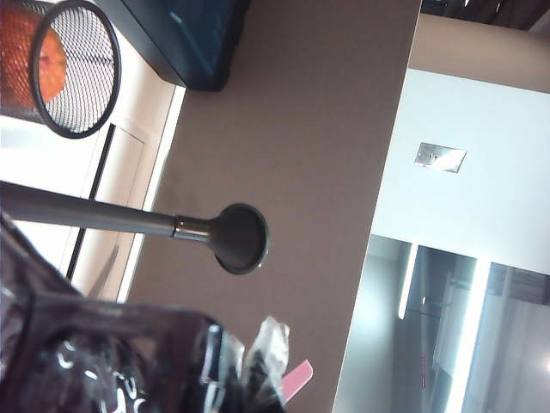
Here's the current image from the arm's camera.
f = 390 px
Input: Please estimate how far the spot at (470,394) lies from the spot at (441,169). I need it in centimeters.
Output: The real-world distance between the spot at (470,394) and the spot at (441,169) is approximately 243.5 cm.
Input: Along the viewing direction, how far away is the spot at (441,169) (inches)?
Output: The spot at (441,169) sits 79.7 in from the camera.
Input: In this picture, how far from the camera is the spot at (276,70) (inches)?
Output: Looking through the camera, the spot at (276,70) is about 23.5 in away.
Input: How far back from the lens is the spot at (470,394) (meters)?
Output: The depth of the spot at (470,394) is 3.410 m.
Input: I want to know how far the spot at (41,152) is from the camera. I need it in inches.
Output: The range from the camera to the spot at (41,152) is 14.8 in.
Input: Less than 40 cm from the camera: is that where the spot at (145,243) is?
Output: no
